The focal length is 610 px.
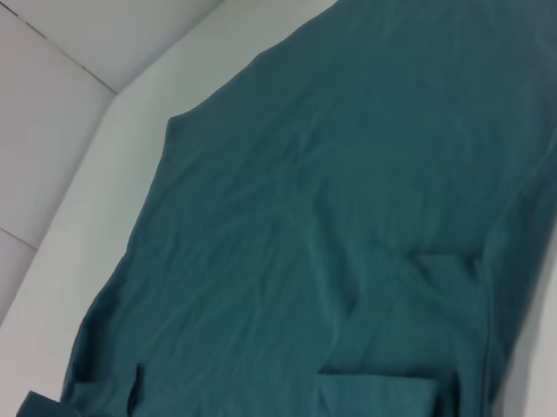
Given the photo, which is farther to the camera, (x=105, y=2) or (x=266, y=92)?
(x=105, y=2)

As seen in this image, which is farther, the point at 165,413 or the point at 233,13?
the point at 233,13

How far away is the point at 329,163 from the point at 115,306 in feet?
0.981

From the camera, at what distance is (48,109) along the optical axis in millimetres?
1157

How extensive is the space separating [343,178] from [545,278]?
0.204m

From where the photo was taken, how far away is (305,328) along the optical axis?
0.409 meters

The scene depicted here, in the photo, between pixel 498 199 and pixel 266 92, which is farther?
pixel 266 92

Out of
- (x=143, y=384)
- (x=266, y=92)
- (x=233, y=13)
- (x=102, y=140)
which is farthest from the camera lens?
(x=102, y=140)

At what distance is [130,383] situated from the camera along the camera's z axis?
53.7cm

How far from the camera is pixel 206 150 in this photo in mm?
727

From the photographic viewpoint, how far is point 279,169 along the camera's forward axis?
567mm

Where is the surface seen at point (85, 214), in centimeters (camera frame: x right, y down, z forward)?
(-29.9, 1.0, 95.4)

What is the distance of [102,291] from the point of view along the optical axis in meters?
0.687

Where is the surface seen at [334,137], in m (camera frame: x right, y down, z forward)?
(0.048, -0.061, 0.527)

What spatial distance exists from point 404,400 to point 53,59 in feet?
3.531

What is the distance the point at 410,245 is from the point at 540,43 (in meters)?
0.157

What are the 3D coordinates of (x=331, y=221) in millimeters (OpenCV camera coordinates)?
(39, 10, 456)

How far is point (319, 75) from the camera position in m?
0.617

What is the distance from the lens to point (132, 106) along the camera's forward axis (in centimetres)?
112.0

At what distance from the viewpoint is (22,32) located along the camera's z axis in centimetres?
115.5

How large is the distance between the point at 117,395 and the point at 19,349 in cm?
34.7

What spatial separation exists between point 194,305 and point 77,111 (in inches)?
30.94

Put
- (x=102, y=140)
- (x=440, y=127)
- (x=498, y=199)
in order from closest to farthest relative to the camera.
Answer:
(x=498, y=199), (x=440, y=127), (x=102, y=140)
